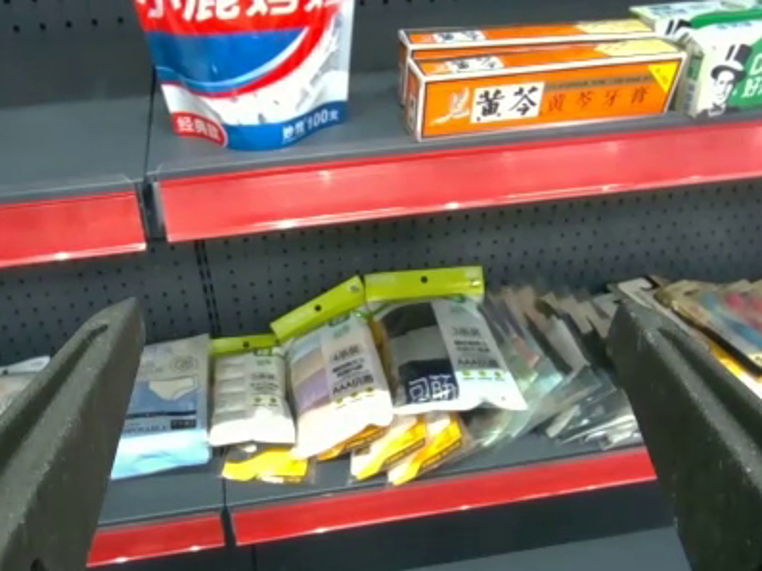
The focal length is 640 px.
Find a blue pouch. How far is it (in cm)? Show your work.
Pixel: (242, 69)
Edge pixels: (156, 74), (349, 74)
Size in pixels = 349 - 156 = 193 px
Real size ≈ 12.9 cm
Depth = focal length · real size / size in pixels = 640 · 12.9 / 193 = 42.8 cm
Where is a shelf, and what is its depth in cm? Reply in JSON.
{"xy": [519, 182], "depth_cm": 44.1}
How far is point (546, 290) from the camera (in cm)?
89.8
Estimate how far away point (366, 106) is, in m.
0.482
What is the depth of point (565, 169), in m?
0.443
